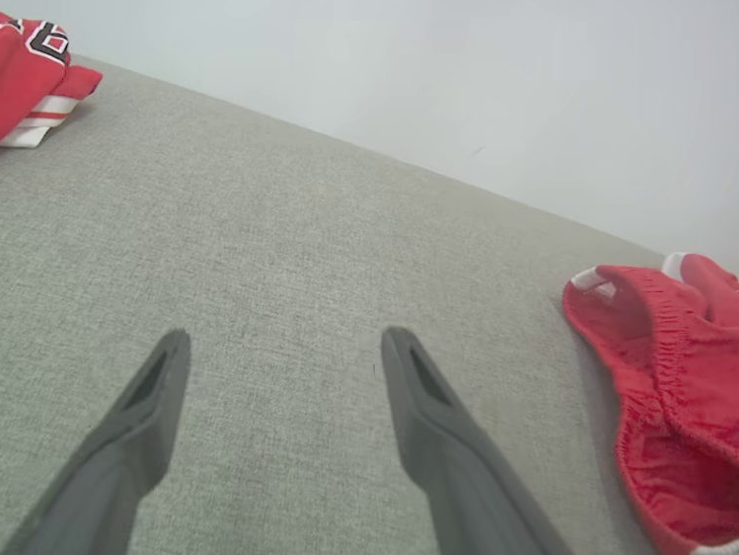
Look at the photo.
farther from camera (the spot at pixel (563, 18) vs the spot at pixel (127, 263)): The spot at pixel (563, 18)
depth reading for the spot at pixel (372, 459): 7.7 in
larger camera distance the spot at pixel (353, 439) or the spot at pixel (592, 380): The spot at pixel (592, 380)
range to the spot at pixel (271, 268): 10.0 in
